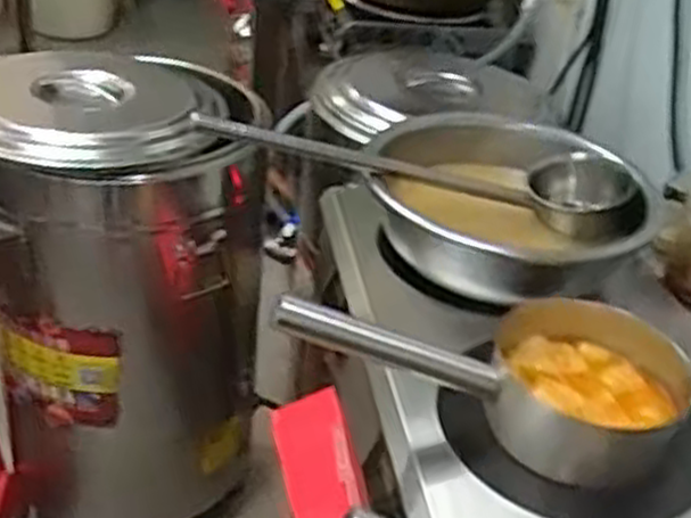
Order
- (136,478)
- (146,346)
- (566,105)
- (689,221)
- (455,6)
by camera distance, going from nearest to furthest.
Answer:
(689,221), (146,346), (136,478), (566,105), (455,6)

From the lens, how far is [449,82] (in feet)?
5.29

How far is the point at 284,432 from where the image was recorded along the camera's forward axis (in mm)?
1356

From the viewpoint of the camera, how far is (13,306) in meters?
1.40

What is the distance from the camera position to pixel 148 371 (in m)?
1.51

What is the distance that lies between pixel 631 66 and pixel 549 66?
34.5 cm

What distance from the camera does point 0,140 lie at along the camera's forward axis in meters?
1.24

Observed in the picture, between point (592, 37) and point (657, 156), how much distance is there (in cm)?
31.5

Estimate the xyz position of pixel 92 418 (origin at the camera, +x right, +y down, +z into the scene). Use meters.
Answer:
(-0.400, 0.253, 1.461)

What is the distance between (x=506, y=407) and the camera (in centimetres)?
90.6

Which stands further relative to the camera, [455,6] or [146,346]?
[455,6]

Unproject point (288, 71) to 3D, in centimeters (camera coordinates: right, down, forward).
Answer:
(-17.5, -58.4, 278.7)

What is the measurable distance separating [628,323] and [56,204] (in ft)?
2.55

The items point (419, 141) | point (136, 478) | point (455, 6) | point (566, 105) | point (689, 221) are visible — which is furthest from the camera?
point (455, 6)

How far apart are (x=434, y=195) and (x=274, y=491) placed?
0.80 m

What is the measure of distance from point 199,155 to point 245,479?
70.0 centimetres

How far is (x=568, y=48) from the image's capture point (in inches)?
71.67

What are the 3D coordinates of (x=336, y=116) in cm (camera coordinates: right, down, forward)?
(-1.5, -25.4, 159.6)

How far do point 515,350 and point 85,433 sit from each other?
89.4 centimetres

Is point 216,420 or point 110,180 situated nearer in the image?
point 110,180

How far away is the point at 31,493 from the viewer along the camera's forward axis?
1.66 metres

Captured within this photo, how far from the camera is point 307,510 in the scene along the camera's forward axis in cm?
134.4

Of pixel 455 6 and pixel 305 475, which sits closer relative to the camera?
pixel 305 475
